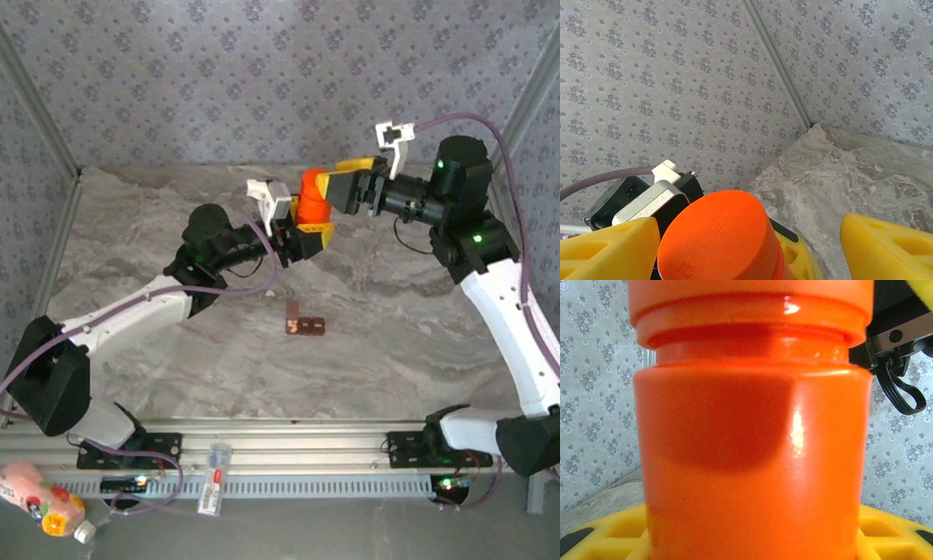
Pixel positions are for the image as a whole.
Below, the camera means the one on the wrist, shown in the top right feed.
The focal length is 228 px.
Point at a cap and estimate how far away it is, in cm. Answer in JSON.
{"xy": [717, 233], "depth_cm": 9.5}
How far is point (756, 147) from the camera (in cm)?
90.3
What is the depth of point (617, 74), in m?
0.641
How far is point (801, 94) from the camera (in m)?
0.901
